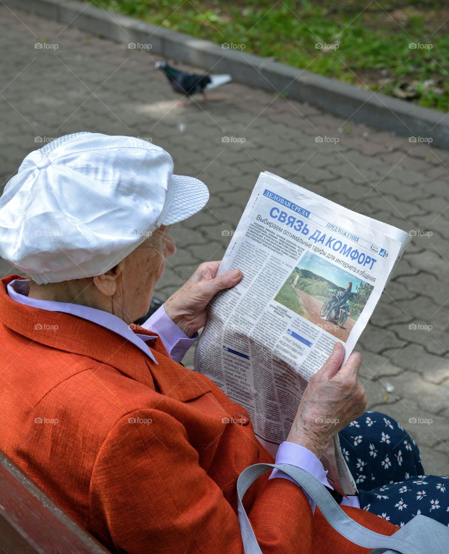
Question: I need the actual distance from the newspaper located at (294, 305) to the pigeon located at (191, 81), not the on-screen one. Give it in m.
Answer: Estimated: 2.62 m.

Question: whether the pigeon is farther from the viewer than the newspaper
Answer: yes

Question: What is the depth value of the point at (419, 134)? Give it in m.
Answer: It's 3.57 m away.

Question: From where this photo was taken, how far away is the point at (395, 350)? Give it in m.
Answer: Its depth is about 2.34 m.

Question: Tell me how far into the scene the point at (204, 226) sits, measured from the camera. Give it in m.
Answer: I'd estimate 2.91 m.

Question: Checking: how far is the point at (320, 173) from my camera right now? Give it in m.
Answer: Around 3.28 m.

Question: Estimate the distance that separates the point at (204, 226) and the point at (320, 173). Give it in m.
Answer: The distance is about 0.56 m.

